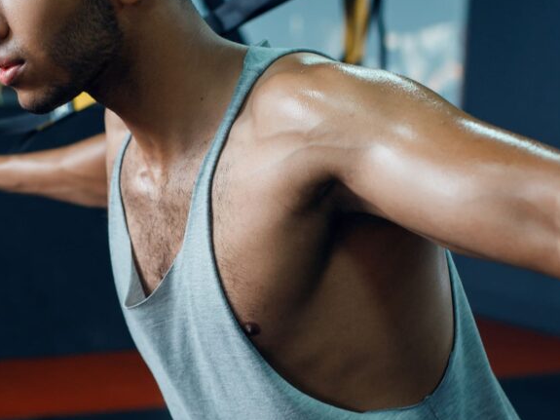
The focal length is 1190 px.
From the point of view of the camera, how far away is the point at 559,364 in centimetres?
585

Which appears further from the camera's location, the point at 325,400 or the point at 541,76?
the point at 541,76

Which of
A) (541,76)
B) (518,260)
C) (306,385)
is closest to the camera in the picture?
(518,260)

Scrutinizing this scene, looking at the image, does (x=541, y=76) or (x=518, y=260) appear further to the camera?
(x=541, y=76)

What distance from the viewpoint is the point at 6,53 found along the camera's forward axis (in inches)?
40.3

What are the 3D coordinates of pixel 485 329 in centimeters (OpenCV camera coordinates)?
(114, 67, 682)

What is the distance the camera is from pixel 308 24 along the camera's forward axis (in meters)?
7.59

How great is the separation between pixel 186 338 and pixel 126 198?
181 millimetres

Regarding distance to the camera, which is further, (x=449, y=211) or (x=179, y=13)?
(x=179, y=13)

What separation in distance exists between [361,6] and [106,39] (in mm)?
1822

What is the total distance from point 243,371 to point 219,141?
0.66 feet

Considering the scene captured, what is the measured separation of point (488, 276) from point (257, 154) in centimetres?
636

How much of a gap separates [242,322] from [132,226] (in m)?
0.19

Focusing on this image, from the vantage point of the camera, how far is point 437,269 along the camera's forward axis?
1.11 metres

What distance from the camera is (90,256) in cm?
546

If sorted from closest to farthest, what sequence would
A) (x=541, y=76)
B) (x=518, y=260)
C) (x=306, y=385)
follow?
(x=518, y=260), (x=306, y=385), (x=541, y=76)

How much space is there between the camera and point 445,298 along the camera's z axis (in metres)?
1.12

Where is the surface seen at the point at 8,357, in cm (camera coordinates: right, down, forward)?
(-124, 67, 535)

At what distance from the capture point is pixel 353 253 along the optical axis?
1032 millimetres

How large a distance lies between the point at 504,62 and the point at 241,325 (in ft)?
19.8

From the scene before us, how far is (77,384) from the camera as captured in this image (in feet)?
16.4

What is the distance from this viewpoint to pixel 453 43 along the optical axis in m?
7.19

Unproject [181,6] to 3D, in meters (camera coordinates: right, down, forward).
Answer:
(-0.09, -0.18, 1.10)
